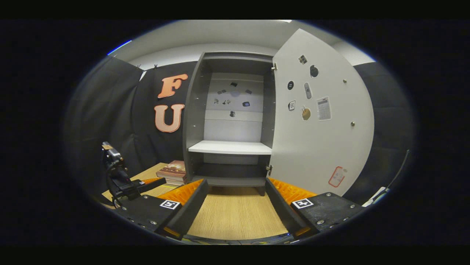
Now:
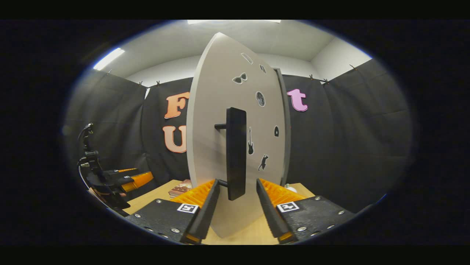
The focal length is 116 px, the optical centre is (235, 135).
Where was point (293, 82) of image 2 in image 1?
hidden
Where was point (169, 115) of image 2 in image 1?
[162, 95]
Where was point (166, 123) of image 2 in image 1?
[158, 103]
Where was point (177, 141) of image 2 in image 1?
[168, 120]
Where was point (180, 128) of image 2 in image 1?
[172, 106]
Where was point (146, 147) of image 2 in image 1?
[135, 127]
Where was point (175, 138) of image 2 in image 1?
[166, 117]
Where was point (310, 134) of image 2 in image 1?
hidden
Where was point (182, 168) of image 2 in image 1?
[170, 150]
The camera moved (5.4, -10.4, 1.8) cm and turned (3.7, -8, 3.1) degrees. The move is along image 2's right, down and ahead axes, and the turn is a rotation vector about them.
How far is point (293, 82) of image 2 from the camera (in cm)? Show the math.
In image 1: hidden, so can't triangulate
Estimated depth ≈ 93.6 cm
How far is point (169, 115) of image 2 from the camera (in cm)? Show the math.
In image 1: (162, 95)
Lens distortion: too large to triangulate
Estimated depth ≈ 87.7 cm
